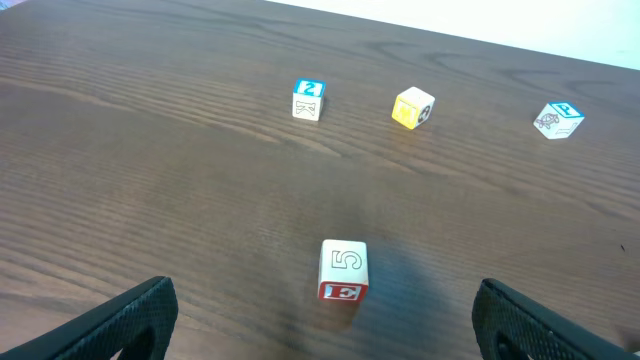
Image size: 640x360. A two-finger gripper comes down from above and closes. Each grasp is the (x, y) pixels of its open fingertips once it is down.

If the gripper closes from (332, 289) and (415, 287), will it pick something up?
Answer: No

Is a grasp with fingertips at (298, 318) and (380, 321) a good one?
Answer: No

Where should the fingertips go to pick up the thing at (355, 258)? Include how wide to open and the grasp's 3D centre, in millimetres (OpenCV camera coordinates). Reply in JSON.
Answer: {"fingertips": [[301, 274], [376, 279]], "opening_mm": 52, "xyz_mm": [12, 67, 225]}

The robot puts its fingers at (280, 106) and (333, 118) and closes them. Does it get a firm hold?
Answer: Yes

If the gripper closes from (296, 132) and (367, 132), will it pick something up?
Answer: No

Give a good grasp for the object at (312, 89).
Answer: [[274, 108], [341, 109]]

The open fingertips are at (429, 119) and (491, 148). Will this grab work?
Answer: No

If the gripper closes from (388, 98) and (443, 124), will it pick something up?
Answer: Yes

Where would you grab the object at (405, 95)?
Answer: [[391, 103], [431, 125]]

